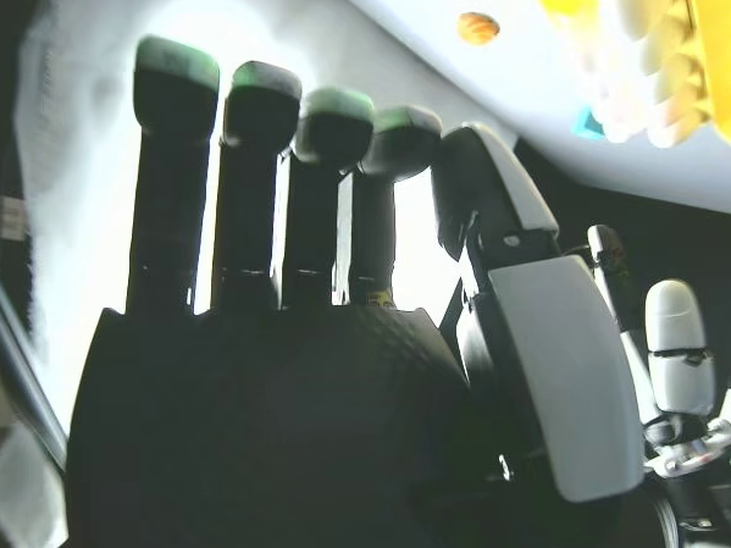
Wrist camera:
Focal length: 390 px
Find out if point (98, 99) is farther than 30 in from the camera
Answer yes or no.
No.
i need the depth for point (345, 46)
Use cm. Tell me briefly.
Point (345, 46) has a depth from the camera of 43.7 cm.
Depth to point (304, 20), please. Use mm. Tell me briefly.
From the viewpoint of this photo, point (304, 20) is 403 mm away.
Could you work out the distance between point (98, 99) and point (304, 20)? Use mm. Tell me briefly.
Point (98, 99) and point (304, 20) are 215 mm apart.
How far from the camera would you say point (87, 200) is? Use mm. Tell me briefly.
Point (87, 200) is at a depth of 340 mm.
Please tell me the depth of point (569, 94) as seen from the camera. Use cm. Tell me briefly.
Along the camera's viewing axis, point (569, 94) is 45.1 cm out.
